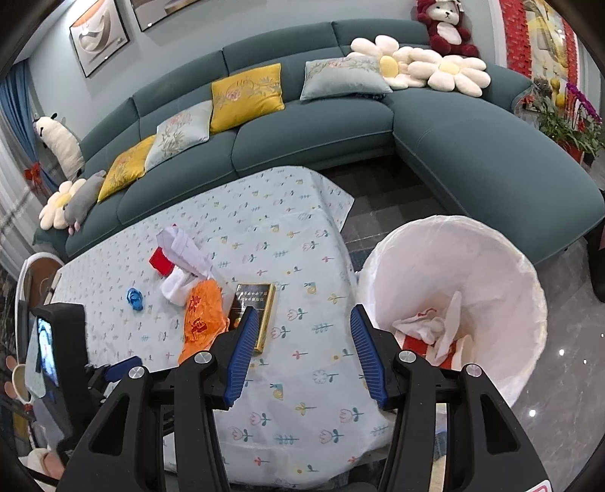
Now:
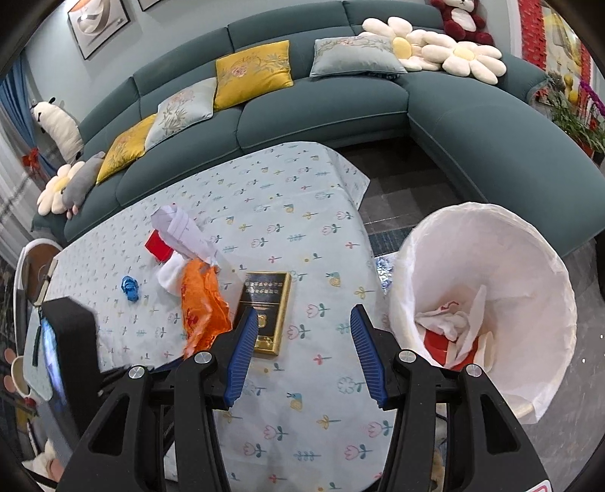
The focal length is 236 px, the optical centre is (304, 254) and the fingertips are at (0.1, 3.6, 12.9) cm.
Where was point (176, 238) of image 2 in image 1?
[178, 254]
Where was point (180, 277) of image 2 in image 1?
[182, 289]
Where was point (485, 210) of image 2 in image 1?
[451, 221]
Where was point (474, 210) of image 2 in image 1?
[440, 222]
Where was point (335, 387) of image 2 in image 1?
[310, 378]
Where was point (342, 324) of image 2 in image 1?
[317, 325]
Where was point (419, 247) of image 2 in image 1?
[385, 258]
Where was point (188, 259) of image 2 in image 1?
[189, 273]
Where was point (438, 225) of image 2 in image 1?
[404, 238]
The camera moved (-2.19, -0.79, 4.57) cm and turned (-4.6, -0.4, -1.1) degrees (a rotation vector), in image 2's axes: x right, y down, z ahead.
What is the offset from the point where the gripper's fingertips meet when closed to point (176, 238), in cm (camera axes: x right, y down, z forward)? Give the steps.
Same point in image 1: (178, 254)
Lens distortion: too large to triangulate
Depth ≈ 22.4 cm
Right of the camera ≈ -13.5 cm
Down from the camera ≈ -1.7 cm
From the fingertips = (right, down, depth) - fingertips = (-13.5, -1.7, 22.4) - (0.1, 3.6, 12.9) = (-13.6, -5.3, 9.5) cm
Would the fingertips close on that exact spot? no
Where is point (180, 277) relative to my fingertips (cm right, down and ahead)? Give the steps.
Same point in image 1: (182, 289)
Lens distortion: too large to triangulate
Depth ≈ 28.3 cm
Right of the camera ≈ -16.5 cm
Down from the camera ≈ 3.1 cm
From the fingertips = (right, down, depth) - fingertips = (-16.5, 3.1, 28.3) - (0.1, 3.6, 12.9) = (-16.6, -0.5, 15.4) cm
Would the fingertips close on that exact spot? no
